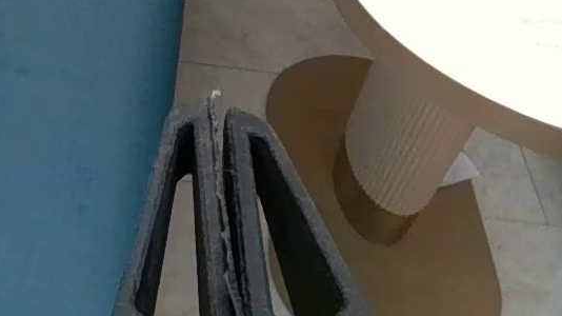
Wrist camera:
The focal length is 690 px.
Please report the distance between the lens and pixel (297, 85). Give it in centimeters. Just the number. 142.6
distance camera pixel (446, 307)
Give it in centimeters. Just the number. 118.1
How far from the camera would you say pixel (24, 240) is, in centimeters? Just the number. 59.8
